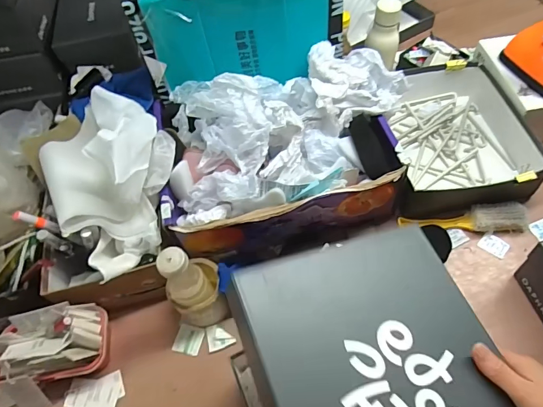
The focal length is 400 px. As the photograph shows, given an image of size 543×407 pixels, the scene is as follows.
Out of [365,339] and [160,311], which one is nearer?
[365,339]

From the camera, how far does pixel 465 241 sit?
2.327ft

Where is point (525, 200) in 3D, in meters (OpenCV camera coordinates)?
(0.480, -0.005, 0.732)

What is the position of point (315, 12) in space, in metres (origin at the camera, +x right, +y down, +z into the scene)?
(0.076, -0.330, 0.679)

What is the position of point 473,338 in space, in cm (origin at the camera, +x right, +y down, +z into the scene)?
(20.8, 13.9, 40.5)

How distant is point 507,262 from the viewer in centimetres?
67.4

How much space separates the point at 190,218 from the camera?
0.643 meters

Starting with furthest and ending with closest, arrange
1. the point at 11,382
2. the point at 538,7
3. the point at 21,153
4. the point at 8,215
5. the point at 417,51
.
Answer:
the point at 538,7
the point at 417,51
the point at 21,153
the point at 8,215
the point at 11,382

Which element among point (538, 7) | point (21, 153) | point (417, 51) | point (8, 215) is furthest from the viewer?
point (538, 7)

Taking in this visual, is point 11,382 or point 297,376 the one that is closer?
point 297,376

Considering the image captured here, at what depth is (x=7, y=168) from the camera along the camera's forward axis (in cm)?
68.1

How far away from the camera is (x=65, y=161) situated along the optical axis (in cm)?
72.4

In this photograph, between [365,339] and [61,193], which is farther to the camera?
[61,193]

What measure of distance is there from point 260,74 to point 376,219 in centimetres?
34.6

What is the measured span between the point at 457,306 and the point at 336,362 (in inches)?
6.23

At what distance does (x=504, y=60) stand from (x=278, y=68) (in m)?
0.459

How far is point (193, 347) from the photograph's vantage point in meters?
0.660

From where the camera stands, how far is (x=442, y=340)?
0.402 m

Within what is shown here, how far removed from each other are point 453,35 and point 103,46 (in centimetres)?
95.0

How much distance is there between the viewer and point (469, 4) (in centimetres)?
112.0

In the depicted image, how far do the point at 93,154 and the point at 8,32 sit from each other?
0.414 meters

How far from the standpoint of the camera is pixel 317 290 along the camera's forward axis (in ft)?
1.324

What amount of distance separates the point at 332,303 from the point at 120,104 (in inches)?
20.05
